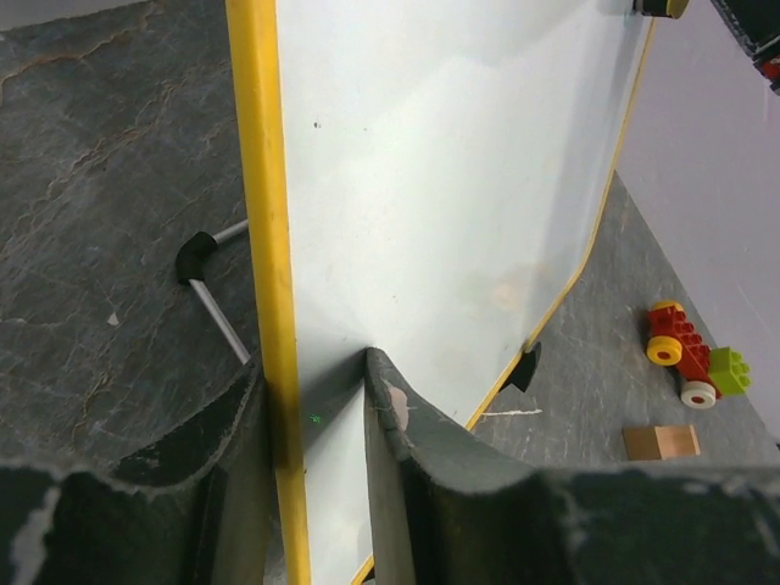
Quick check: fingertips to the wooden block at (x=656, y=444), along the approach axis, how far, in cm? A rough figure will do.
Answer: 9
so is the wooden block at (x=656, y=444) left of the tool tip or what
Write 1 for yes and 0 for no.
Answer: 0
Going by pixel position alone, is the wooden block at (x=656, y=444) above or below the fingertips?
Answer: below
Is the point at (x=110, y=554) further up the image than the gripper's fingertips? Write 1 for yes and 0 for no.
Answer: 0
